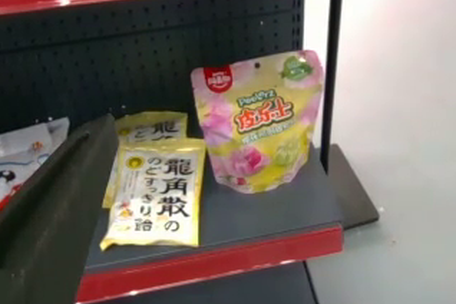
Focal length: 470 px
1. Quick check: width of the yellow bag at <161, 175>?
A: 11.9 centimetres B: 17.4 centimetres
A
